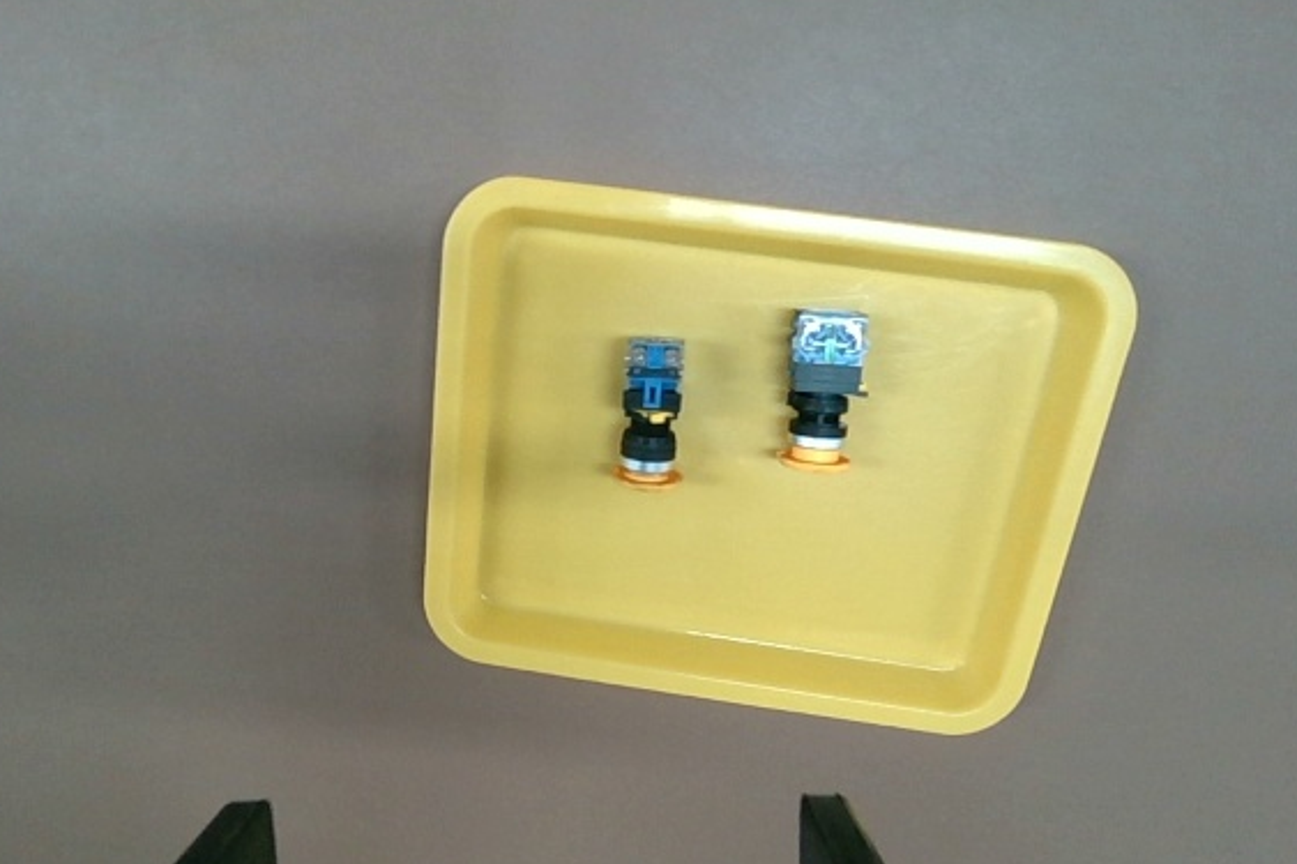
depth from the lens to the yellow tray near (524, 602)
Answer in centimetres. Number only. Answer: 52.3
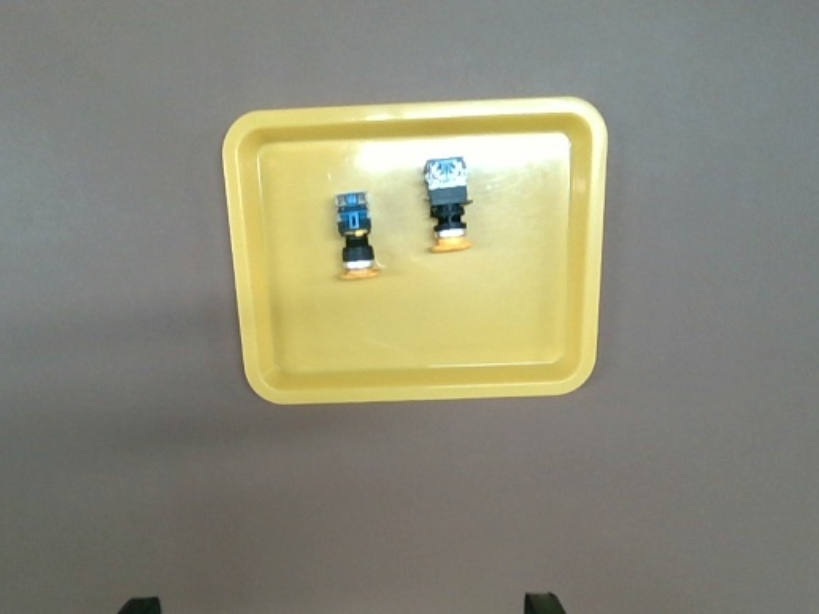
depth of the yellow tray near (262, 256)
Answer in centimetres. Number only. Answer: 57.5
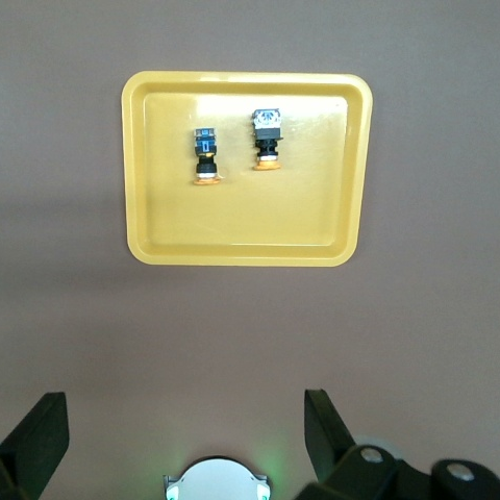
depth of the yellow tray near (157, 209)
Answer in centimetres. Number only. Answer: 59.6
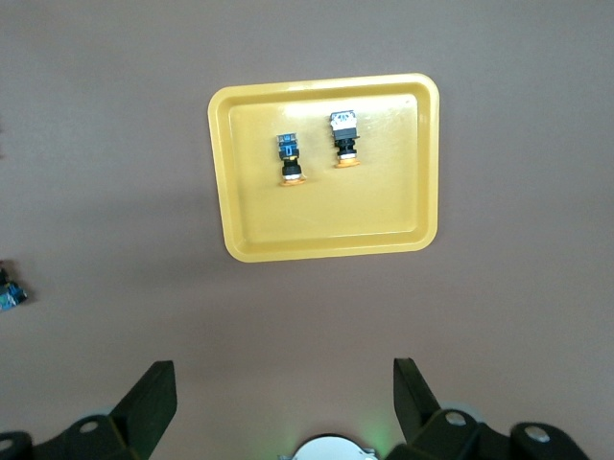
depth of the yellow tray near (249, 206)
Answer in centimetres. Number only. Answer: 59.3
